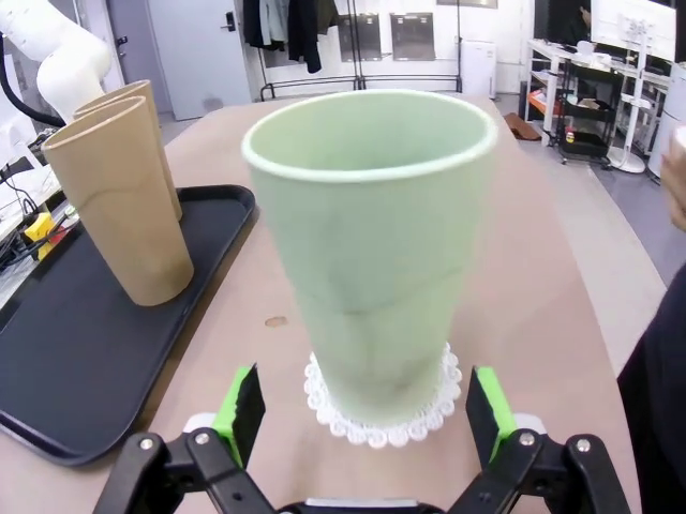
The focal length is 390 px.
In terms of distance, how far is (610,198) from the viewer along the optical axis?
1936 millimetres

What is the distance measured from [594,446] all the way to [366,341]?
9.1 centimetres

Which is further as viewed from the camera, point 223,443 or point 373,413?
point 373,413

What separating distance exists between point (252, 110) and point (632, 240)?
1.946 meters

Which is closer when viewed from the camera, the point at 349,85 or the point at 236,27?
the point at 236,27

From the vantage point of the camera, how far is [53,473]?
0.599ft

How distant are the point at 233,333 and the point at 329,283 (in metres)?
0.171

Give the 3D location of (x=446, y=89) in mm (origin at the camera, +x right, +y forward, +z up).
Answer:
(1069, 3642, 1898)

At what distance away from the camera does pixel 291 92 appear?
12.825 feet

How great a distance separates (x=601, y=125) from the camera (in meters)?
2.241

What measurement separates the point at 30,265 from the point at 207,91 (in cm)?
369.7

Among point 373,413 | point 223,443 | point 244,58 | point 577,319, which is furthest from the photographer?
point 244,58

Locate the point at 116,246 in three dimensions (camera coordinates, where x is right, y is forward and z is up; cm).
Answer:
(-17.2, 25.3, 1.7)

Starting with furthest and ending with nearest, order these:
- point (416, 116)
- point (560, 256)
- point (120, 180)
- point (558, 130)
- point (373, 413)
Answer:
point (558, 130), point (560, 256), point (120, 180), point (373, 413), point (416, 116)

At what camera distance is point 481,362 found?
0.765 feet

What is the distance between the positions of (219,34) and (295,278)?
4118mm

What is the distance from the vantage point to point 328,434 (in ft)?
0.681

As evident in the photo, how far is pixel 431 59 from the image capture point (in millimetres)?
3454

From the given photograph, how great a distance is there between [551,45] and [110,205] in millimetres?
3304

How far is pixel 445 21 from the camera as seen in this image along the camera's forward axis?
3.160 meters

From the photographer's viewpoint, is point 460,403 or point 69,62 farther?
point 69,62

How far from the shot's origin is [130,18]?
3482mm

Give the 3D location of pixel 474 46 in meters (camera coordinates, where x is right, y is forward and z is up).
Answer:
(1.280, 3.199, 2.207)
